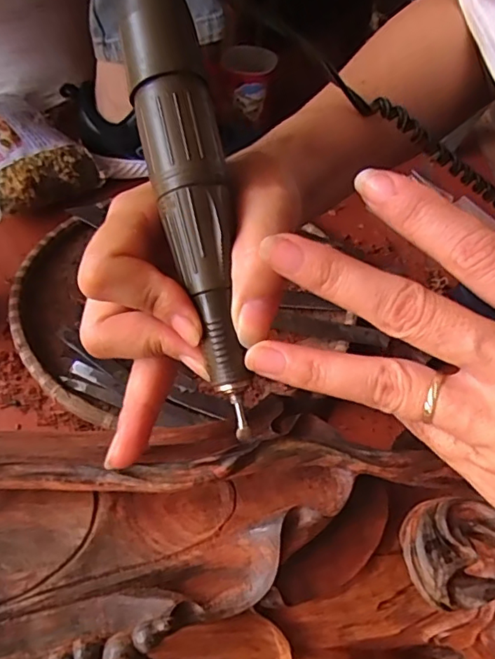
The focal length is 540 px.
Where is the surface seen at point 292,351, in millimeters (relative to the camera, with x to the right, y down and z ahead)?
(15, 7, 181)

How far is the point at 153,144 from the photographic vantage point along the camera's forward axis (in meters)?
0.189

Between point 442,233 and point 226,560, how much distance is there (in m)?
0.140

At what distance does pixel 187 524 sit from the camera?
208mm

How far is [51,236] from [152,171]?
43.0cm

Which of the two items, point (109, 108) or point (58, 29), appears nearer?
point (109, 108)

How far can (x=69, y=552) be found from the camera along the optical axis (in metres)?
0.194

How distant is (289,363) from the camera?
180 millimetres

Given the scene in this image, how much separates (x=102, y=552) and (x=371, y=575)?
4.48 inches

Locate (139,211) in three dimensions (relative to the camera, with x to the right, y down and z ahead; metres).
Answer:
(-0.040, -0.043, 0.197)

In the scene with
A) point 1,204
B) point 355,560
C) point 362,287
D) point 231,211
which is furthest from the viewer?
point 1,204

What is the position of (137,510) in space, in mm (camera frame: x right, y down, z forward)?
(-43, 72, 208)

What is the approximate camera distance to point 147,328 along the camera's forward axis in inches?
7.79

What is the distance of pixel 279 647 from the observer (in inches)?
8.38

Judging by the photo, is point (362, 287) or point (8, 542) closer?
point (362, 287)

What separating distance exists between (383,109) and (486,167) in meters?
0.499

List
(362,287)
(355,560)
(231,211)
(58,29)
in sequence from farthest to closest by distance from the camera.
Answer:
(58,29)
(355,560)
(231,211)
(362,287)

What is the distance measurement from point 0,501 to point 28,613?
42 millimetres

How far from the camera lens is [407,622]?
0.745 ft

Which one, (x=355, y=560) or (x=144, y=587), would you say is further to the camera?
(x=355, y=560)

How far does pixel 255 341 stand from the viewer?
18.5 centimetres

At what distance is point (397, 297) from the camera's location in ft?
0.552

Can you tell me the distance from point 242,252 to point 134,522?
4.39 inches
